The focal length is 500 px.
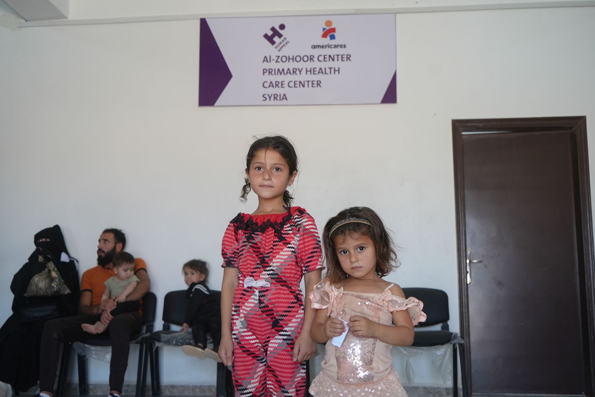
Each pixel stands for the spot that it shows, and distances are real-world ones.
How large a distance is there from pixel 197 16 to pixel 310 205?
6.25 ft

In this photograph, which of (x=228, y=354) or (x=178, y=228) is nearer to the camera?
(x=228, y=354)

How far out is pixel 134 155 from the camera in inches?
170

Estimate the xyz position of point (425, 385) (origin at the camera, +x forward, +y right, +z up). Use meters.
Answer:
(3.97, 1.01, -1.48)

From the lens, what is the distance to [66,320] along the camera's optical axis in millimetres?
3709

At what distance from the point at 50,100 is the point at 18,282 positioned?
5.27ft

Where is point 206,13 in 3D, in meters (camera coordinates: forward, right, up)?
(4.32, -0.78, 1.59)

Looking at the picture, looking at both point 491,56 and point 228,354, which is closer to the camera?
point 228,354

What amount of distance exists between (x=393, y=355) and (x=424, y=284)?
617mm

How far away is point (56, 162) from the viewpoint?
438 centimetres

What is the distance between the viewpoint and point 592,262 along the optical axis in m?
3.94

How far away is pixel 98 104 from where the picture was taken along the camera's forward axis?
4.39 meters

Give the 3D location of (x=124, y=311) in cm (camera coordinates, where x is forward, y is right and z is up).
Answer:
(385, -132, -86)

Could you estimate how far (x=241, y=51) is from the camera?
4.30 meters

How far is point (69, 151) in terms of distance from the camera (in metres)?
4.38

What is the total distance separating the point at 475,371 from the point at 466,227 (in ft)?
3.78

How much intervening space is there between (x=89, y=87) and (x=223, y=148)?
133 cm

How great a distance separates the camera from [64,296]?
3.98 meters

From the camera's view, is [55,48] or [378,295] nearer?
[378,295]

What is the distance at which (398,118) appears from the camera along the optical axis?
4.19 metres

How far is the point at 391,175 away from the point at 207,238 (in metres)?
1.62
